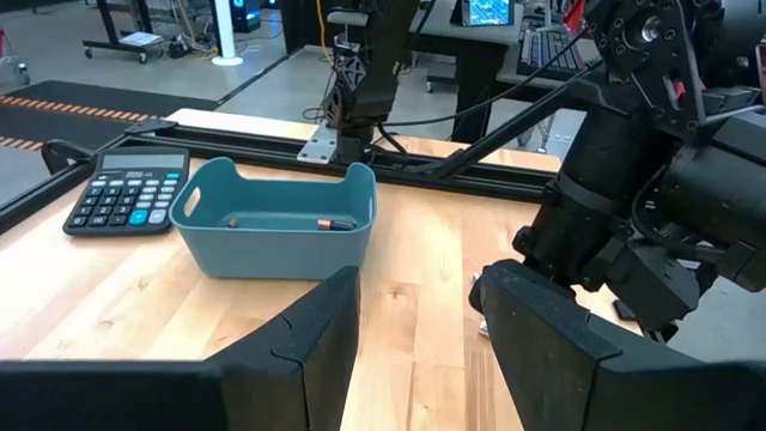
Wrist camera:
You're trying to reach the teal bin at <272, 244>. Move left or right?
Left.
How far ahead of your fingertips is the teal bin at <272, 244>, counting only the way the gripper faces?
~24.6 cm.
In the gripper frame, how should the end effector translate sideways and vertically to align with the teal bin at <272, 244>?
Left 12.1 cm / down 9.5 cm.
